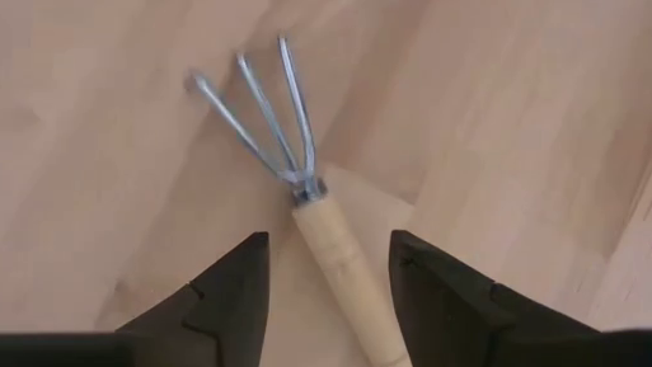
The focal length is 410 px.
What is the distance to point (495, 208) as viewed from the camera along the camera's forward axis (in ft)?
0.60

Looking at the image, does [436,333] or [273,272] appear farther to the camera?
[273,272]

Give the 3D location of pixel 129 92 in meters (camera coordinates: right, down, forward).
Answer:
(-0.076, -0.035, 0.152)

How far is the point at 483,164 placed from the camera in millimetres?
182

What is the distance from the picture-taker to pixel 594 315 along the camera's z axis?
0.618 ft

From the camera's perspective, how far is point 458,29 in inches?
7.23

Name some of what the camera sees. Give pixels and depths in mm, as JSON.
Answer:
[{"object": "rake", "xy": [310, 221], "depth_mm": 153}]

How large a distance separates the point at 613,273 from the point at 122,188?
0.21 metres

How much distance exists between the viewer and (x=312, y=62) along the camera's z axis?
16.9 cm

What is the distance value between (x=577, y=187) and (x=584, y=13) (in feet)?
0.27

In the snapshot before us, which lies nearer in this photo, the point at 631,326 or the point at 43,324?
the point at 43,324

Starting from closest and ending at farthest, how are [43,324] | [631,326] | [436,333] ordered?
[436,333], [43,324], [631,326]

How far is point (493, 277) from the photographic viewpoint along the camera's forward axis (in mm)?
180

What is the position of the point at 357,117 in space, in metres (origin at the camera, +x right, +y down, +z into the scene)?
(0.013, -0.027, 0.172)

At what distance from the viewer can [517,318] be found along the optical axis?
2.54 inches

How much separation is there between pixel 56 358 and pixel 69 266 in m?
0.14

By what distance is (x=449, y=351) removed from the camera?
3.00 inches

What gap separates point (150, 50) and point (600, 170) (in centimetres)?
20.1
